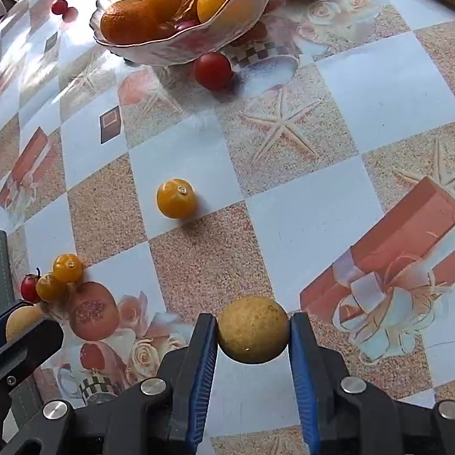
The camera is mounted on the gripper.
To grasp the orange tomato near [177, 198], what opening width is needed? 0.022 metres.
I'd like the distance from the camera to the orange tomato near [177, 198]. 0.171 metres.
